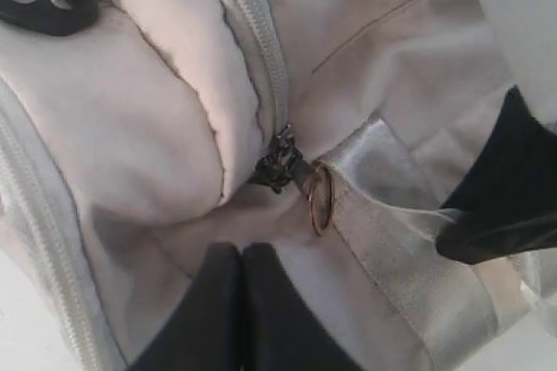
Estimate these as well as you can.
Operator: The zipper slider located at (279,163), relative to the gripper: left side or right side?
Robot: Right.
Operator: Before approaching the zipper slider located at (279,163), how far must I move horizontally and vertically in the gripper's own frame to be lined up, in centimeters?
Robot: 1.7 centimeters to the right, 2.1 centimeters down.
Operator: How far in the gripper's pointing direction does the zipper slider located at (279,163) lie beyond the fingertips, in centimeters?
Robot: 10.9 centimeters.
